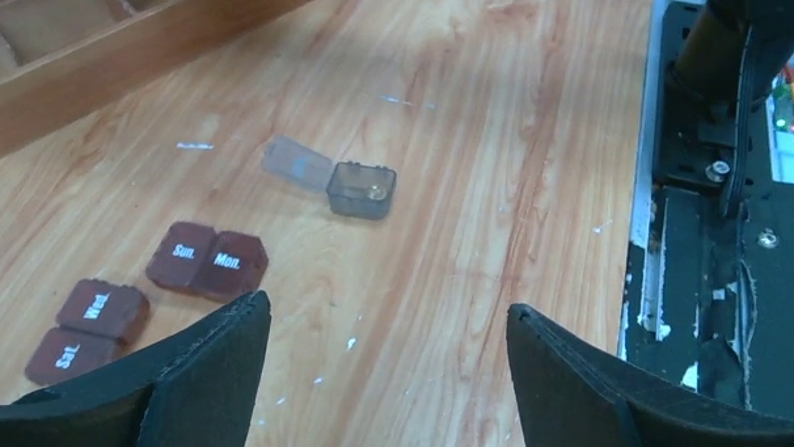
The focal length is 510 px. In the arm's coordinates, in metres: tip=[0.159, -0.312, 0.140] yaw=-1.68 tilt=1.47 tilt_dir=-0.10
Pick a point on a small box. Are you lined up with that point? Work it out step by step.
Small box: at (359, 189)
Going straight down, the gripper lands at: (399, 427)
Offset right in the image ≈ -0.026 m
Offset up in the image ≈ 0.133 m
Image right, in the arm's axes = (cos(yaw), sin(yaw)) = (cos(-1.68), sin(-1.68)) = (-0.109, -0.994)
Image up, in the arm's axes = (-sin(yaw), cos(yaw)) = (0.994, -0.109)
Move = offset right × image right + offset up × image up = -0.026 × (-0.109, -0.994) + 0.133 × (0.994, -0.109) = (0.135, 0.011) m
Target = tip + move = (0.159, -0.312) + (0.135, 0.011) = (0.294, -0.301) m
Length of the move = √(0.135² + 0.011²) = 0.135 m
Lined up (within 0.02 m)? 0.135 ≥ 0.02, so no
